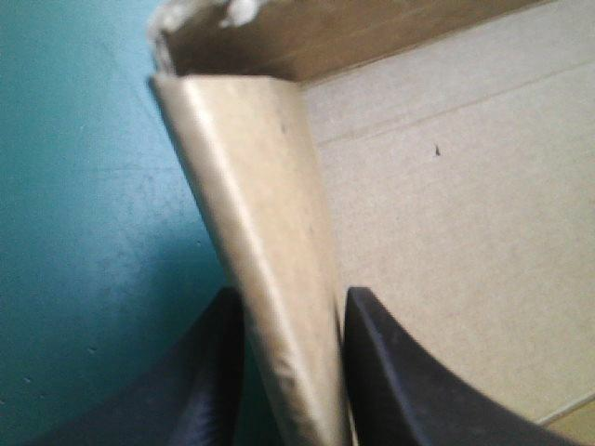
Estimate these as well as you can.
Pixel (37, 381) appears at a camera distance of 21.9cm.
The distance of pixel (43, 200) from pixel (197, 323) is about 18.1cm.
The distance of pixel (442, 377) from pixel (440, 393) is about 0.5cm.
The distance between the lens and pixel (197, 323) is 9.5cm.
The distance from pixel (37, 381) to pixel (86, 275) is 5.2cm.
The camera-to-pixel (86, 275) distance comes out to 23.6cm.
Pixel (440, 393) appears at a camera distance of 7.2cm.
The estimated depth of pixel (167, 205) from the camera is 25.7cm.
